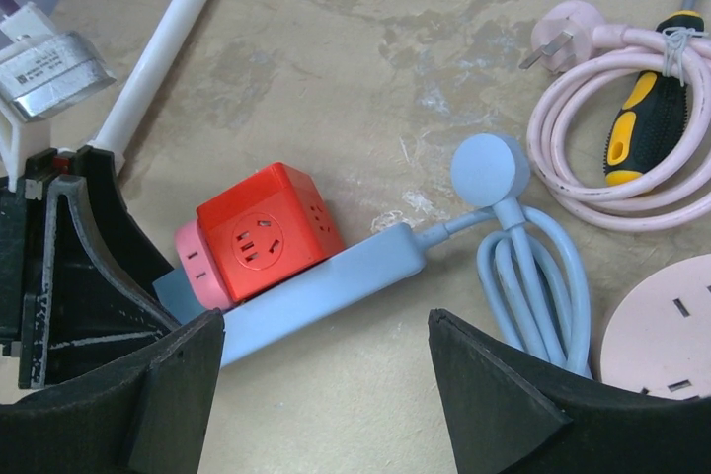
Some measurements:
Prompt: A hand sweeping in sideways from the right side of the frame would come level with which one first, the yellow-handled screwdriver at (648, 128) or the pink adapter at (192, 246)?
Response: the yellow-handled screwdriver

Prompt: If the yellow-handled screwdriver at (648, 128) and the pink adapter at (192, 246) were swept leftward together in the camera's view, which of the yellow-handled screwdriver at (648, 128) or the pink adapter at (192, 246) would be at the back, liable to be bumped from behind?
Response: the yellow-handled screwdriver

